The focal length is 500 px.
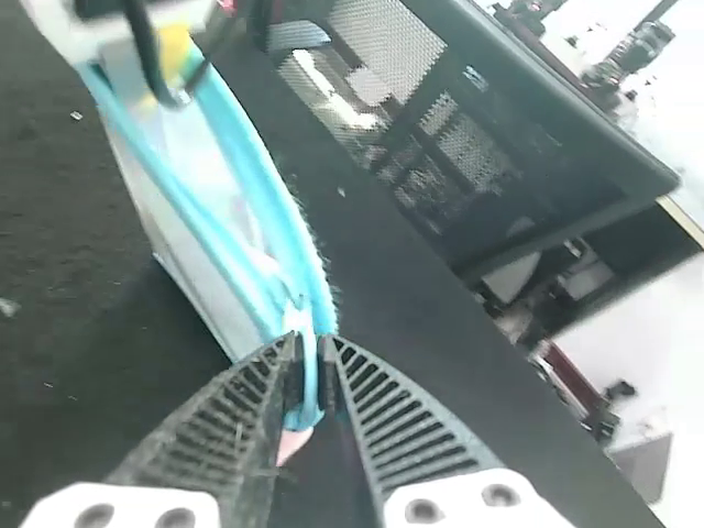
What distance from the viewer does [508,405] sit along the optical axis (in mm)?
423

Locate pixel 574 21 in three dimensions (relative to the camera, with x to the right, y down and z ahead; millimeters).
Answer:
(664, -690, 1452)

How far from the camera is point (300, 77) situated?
22.42 inches

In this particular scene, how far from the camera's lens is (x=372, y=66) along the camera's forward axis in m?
0.512

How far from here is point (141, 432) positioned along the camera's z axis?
270 millimetres

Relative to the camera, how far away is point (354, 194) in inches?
19.32

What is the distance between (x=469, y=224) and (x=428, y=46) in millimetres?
183

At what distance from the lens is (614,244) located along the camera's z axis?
1.363 m

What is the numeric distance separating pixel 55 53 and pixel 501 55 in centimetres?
36.1

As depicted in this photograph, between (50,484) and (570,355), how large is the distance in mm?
1632

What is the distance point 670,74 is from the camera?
1.380 metres

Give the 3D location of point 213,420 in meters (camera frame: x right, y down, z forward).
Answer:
(-0.025, 0.031, 0.096)

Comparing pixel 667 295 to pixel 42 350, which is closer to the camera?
pixel 42 350

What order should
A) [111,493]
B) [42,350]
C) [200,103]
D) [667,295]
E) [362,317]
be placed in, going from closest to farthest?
[111,493] < [200,103] < [42,350] < [362,317] < [667,295]

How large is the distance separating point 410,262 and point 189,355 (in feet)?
0.767

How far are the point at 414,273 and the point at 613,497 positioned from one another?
251mm

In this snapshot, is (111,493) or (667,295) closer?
(111,493)

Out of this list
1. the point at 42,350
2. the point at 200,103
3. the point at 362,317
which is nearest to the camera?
the point at 200,103

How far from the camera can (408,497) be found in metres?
0.075

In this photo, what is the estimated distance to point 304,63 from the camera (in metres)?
0.559

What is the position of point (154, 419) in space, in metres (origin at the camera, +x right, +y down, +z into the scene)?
(-0.106, 0.089, 0.277)

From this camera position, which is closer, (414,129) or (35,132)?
(35,132)

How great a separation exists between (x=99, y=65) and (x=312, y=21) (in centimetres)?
42.0
